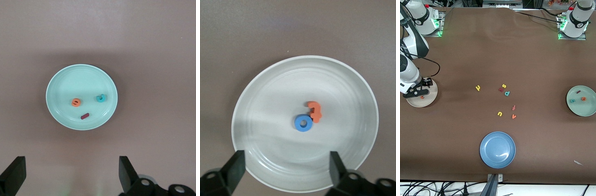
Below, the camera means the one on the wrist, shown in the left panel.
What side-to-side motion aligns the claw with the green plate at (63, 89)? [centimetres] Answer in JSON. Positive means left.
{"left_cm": 4.5}
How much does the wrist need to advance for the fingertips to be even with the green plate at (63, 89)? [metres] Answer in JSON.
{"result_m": 0.290}
